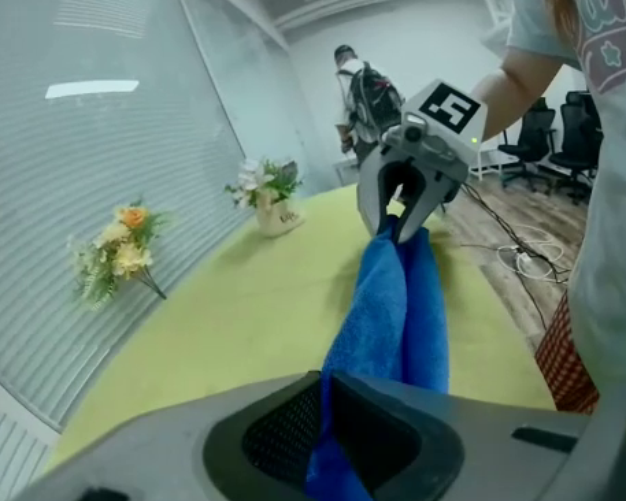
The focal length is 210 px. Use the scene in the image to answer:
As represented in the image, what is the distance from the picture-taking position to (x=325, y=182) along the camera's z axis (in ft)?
7.582

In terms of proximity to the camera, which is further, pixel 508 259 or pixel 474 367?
pixel 508 259

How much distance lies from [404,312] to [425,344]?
0.087 feet

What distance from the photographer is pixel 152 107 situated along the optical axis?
47.3 centimetres

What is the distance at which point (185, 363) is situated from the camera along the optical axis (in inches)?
8.56

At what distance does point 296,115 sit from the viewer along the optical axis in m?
1.867

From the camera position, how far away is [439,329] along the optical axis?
129mm

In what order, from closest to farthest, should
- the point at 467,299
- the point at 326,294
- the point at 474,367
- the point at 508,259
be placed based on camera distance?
the point at 474,367 < the point at 467,299 < the point at 326,294 < the point at 508,259

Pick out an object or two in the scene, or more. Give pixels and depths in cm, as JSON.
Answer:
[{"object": "cloth", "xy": [382, 315], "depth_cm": 13.3}]

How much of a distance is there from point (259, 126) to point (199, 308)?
1142 mm

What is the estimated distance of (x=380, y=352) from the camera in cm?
12.3

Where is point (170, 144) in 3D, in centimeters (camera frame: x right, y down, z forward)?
(-43.6, -33.3, 53.7)

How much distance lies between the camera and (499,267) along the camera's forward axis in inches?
41.01

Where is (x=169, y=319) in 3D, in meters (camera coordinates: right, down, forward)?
(-0.274, 0.126, 0.335)

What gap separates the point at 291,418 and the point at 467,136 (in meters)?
0.265

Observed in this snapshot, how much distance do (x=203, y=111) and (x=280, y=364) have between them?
917mm

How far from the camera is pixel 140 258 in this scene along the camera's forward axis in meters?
0.336

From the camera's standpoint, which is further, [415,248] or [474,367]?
[415,248]
